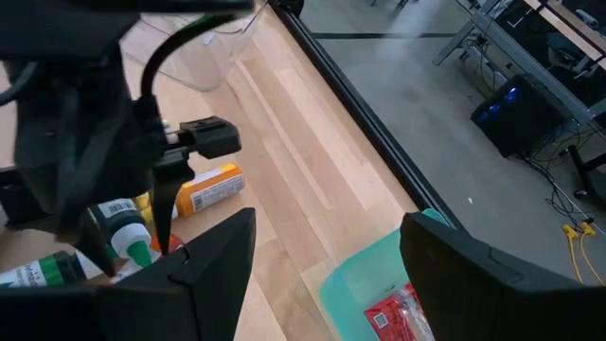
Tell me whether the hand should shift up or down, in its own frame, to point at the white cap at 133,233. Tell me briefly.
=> You'd move down.
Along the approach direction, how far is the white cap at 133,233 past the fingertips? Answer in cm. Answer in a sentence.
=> The axial distance from the jaws to the white cap at 133,233 is 12.5 cm.
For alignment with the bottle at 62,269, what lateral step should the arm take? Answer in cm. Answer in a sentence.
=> For the fingers to line up with the bottle at 62,269, the hand should shift 19.8 cm to the left.
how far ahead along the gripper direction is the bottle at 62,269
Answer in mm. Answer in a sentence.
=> Ignoring sideways offset, the bottle at 62,269 is ahead of the fingertips along the tool axis by 99 mm.
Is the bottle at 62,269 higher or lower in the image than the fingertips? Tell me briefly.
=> The bottle at 62,269 is lower in the image.
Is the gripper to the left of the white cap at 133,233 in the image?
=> No
